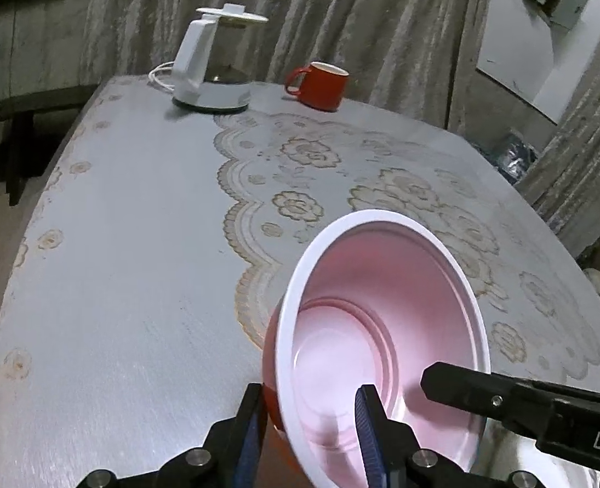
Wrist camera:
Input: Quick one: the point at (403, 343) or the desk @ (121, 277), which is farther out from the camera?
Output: the desk @ (121, 277)
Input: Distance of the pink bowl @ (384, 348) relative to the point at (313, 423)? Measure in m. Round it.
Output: 0.05 m
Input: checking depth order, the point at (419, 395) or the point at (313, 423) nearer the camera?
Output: the point at (313, 423)
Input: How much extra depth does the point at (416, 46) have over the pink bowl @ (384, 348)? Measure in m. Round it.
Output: 1.41 m
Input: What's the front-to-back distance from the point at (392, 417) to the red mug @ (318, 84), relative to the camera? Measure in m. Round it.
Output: 0.47 m
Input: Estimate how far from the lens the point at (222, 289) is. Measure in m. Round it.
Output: 0.26 m
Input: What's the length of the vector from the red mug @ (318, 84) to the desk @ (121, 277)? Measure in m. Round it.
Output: 0.54 m
